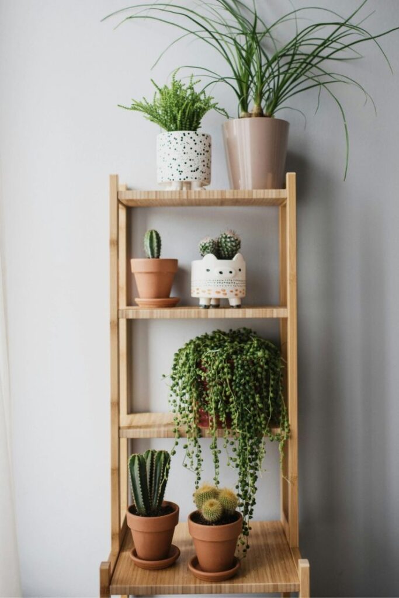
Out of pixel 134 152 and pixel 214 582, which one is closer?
pixel 214 582

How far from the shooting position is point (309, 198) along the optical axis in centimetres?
174

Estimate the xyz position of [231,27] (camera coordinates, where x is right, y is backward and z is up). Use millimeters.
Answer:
(96, -1653, 827)

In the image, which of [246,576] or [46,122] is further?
[46,122]

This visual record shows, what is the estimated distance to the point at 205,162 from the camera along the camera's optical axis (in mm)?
1522

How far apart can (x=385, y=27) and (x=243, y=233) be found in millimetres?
796

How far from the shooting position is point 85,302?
175 centimetres

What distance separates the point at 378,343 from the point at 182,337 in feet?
2.08

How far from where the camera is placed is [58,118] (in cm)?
173

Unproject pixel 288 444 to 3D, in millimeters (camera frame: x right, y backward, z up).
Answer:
(250, -1521, -408)

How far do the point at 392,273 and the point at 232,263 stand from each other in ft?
1.88

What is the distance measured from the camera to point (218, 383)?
148 centimetres

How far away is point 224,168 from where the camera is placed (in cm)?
172

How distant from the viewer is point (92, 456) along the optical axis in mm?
1763

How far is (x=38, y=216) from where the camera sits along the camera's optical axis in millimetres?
1745

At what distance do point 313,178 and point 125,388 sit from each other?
35.2 inches

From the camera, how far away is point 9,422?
5.32 ft

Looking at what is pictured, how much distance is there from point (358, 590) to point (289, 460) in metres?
0.61

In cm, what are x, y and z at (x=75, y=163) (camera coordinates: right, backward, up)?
(-40, -174, 43)

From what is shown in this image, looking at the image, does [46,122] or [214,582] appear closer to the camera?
[214,582]

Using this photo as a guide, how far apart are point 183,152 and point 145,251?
313 mm
